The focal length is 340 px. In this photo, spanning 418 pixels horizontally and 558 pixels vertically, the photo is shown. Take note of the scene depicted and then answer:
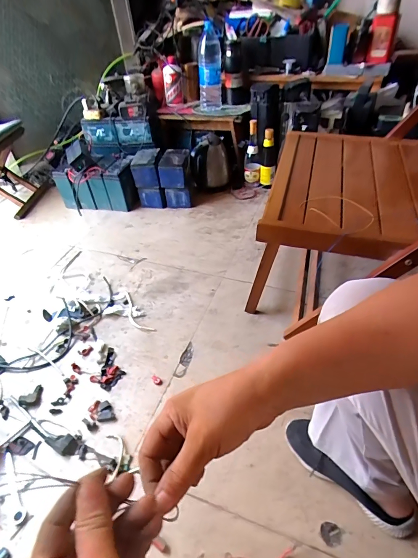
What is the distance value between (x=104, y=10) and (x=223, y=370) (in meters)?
1.50

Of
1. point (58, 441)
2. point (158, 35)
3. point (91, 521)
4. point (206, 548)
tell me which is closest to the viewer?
point (91, 521)

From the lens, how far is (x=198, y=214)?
1357mm

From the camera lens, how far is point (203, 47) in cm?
127.0

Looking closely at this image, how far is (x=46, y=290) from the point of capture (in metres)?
1.10

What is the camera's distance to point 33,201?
155.3cm

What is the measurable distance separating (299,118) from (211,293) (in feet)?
2.30

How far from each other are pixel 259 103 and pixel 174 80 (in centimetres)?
39.1

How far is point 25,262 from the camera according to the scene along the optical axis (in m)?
1.20

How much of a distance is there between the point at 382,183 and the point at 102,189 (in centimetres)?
107.0

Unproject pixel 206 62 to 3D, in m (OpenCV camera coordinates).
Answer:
(-0.009, -0.812, 1.266)

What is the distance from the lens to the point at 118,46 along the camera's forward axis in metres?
1.47

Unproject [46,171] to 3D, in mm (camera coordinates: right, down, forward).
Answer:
(-806, -532, 1669)

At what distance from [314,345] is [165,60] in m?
1.51

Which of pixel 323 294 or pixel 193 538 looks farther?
pixel 323 294

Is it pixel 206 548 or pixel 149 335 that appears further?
pixel 149 335

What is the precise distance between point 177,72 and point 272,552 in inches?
62.22

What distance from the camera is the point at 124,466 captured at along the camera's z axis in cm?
69.3

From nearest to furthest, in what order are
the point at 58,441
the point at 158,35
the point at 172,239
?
the point at 58,441
the point at 172,239
the point at 158,35

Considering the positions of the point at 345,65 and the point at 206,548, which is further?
the point at 345,65

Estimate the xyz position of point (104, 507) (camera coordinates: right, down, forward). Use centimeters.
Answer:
(-6.9, 15.2, 22.4)

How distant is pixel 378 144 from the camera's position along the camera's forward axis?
1046 mm

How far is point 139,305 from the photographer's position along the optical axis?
3.342 ft
